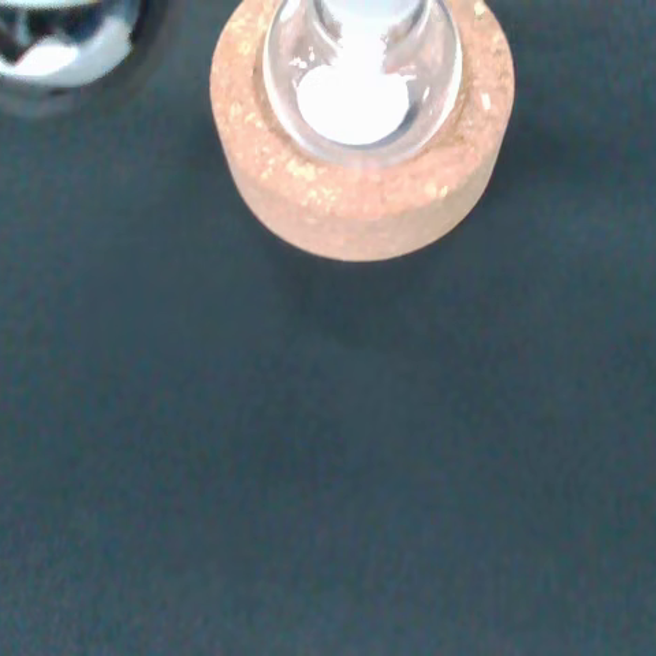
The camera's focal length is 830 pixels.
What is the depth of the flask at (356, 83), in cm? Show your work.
True size ≈ 4.9 cm
Endpoints: (264, 83), (459, 83)
Apparent size = 459 − 264 = 195 px
Distance from the camera = focal length × true size ÷ apparent size = 830 × 4.9 ÷ 195 = 20.9 cm
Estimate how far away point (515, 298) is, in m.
0.23
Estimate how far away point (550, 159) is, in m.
0.24
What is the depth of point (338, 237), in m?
0.22
